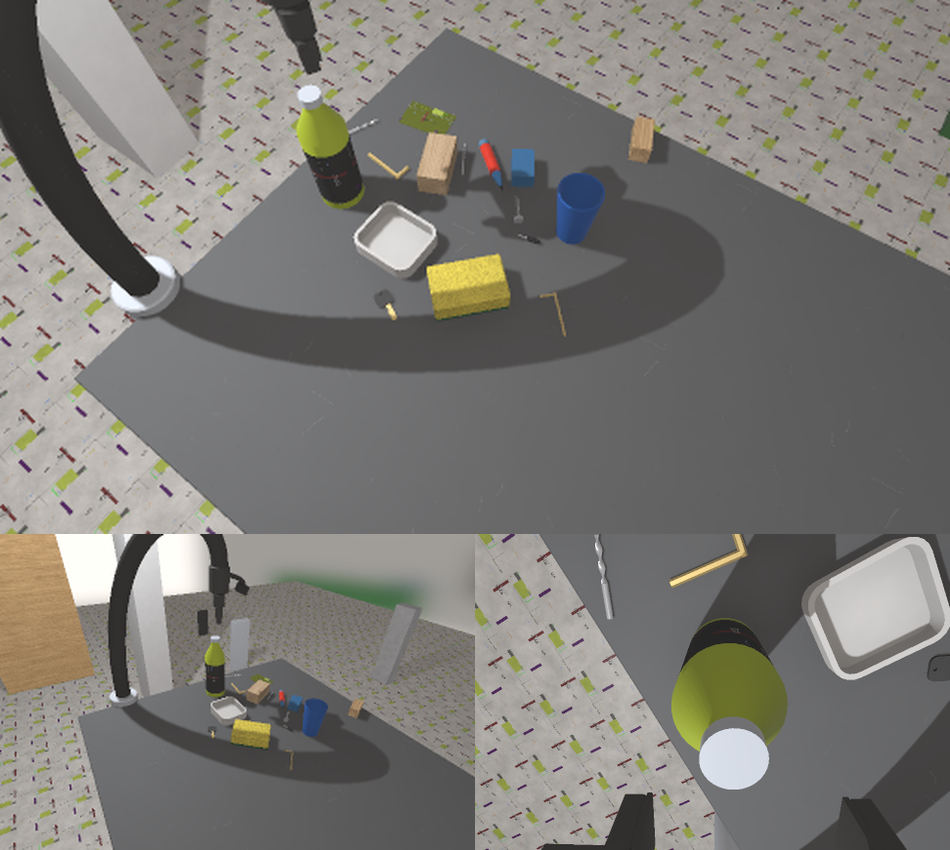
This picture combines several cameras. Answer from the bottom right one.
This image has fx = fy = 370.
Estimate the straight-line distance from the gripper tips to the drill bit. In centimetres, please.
29.1 centimeters
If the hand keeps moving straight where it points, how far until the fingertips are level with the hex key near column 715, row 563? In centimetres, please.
26.1 centimeters
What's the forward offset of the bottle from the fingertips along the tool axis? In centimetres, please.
8.9 centimeters
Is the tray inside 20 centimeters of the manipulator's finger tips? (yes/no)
no
